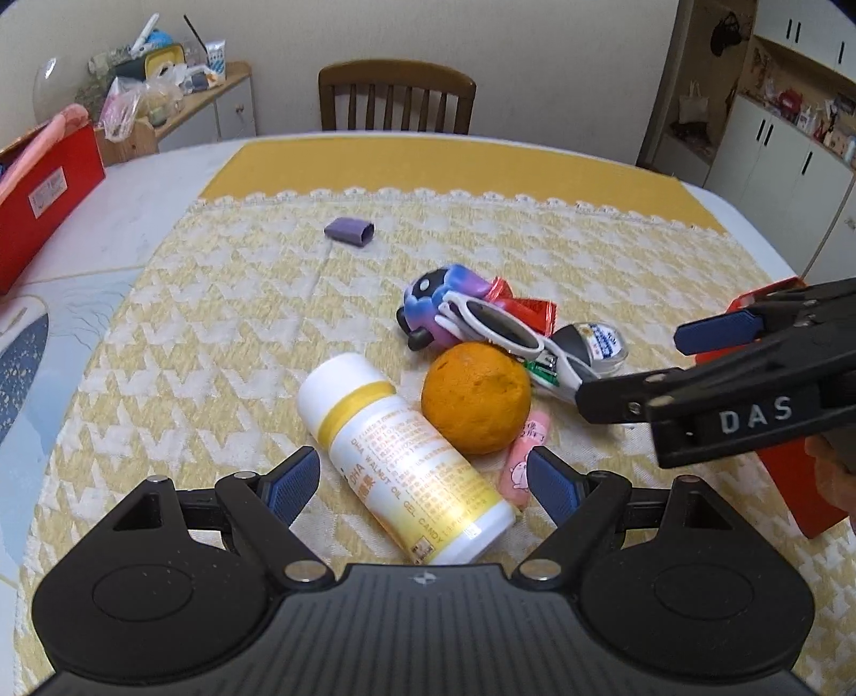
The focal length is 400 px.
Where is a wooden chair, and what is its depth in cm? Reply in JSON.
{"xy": [396, 75], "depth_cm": 88.0}
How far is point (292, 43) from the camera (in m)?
0.818
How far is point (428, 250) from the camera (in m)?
0.314
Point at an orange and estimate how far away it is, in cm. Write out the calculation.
Location: (475, 396)
Endpoints: (439, 357), (517, 436)
Size in the image = sqrt((517 - 439)**2 + (436 - 357)**2) = 111 px
Actual size ~ 5.1 cm
Depth = focal length * actual size / size in the image = 400 * 5.1 / 111 = 18.4 cm
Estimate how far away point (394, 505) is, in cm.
14.6
